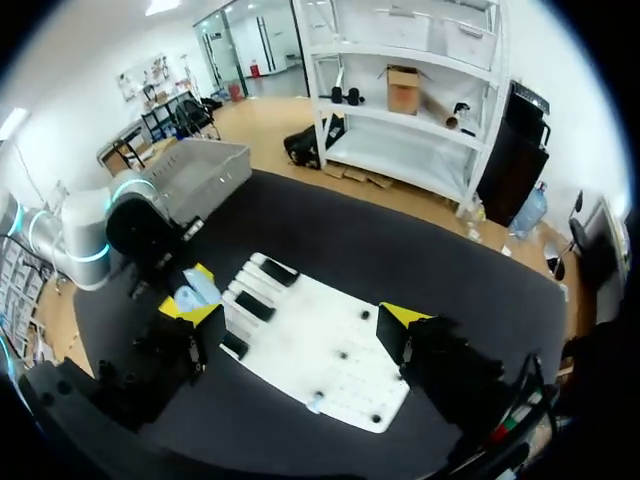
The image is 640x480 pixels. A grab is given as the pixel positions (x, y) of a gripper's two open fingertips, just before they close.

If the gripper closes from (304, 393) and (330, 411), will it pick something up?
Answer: Yes

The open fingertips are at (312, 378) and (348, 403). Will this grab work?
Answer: No

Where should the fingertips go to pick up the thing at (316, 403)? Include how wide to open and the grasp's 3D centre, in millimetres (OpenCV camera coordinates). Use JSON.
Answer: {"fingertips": [[308, 396], [326, 410]], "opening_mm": 29, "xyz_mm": [11, 201, 190]}

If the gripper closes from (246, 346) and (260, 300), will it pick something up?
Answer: No

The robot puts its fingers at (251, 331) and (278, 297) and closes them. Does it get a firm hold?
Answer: Yes

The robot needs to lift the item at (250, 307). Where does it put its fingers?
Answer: [[251, 322], [268, 298]]

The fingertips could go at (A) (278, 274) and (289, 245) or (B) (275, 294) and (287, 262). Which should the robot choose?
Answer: B

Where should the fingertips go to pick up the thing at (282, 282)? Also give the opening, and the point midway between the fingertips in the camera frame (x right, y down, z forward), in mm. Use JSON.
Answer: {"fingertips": [[276, 292], [287, 264]], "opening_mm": 48, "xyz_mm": [-38, 66, 305]}

